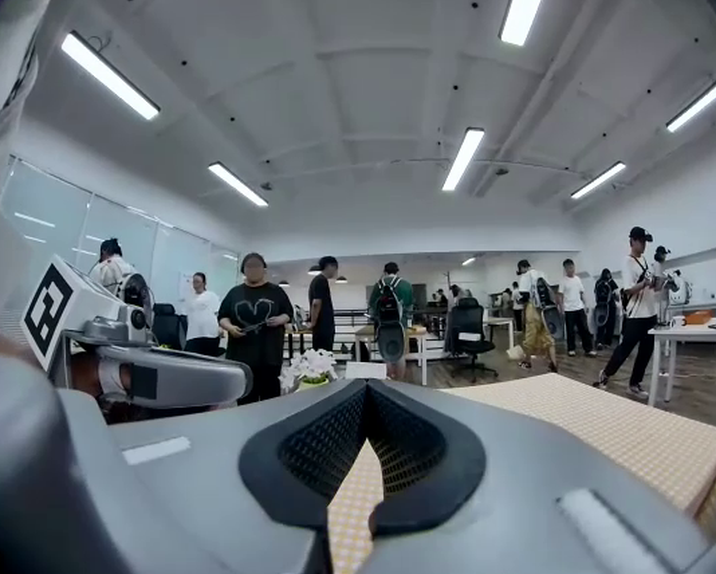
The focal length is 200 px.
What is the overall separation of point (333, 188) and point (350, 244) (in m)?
1.344

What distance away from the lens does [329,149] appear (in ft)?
9.416

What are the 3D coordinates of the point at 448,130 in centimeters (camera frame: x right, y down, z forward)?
(130.1, -226.8, 231.2)

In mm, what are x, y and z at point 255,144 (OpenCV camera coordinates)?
(-1641, -2217, 2587)

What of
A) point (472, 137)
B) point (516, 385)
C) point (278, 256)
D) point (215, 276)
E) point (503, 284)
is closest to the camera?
point (516, 385)

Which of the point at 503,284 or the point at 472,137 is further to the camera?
the point at 503,284

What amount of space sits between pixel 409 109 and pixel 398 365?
3.256m

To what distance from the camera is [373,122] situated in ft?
7.749

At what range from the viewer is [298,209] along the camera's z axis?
4071 millimetres

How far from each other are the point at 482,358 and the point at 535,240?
272.7 cm

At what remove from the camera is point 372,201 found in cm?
387.9

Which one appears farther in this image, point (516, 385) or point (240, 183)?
point (240, 183)

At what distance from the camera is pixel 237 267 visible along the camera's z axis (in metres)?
3.974

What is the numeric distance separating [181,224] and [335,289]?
11.907 feet

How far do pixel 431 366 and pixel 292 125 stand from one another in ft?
14.281

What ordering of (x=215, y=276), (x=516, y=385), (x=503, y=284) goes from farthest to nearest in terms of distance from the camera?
(x=503, y=284), (x=215, y=276), (x=516, y=385)

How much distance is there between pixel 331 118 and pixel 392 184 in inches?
74.51

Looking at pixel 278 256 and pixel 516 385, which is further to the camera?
pixel 278 256

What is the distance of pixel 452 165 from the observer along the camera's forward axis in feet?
6.844

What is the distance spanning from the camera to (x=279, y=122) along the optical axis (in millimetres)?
2271

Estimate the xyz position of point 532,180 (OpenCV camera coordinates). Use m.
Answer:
(3.395, -2.048, 2.854)

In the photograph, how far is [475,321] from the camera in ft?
9.055

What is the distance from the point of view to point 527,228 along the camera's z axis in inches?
133.95
